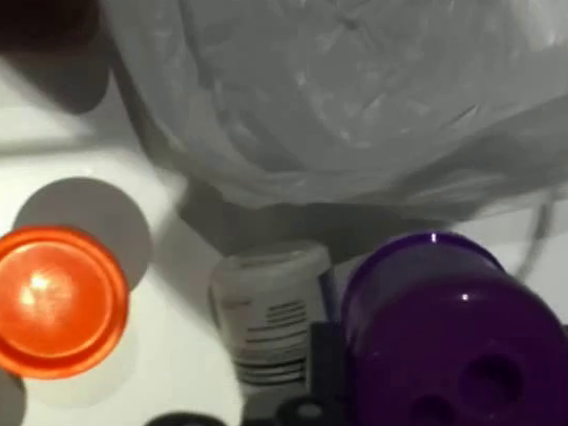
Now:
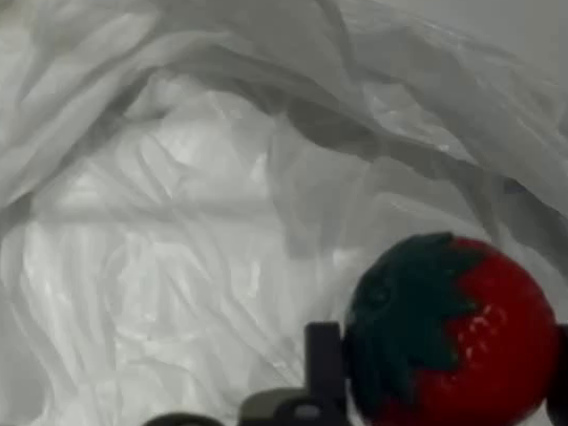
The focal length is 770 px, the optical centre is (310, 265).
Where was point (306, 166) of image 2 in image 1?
out of view
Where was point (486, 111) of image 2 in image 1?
out of view
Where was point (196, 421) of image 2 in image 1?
on the gripper
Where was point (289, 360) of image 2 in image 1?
out of view
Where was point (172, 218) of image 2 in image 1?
out of view
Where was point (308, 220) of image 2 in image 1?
out of view
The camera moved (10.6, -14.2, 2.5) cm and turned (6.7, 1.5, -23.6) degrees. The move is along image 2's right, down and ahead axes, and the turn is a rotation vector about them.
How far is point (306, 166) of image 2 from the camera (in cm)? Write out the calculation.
Same point in image 1: out of view, so can't triangulate
Estimated depth ≈ 27.3 cm
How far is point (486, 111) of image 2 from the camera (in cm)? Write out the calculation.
Same point in image 1: out of view, so can't triangulate
Estimated depth ≈ 24.0 cm
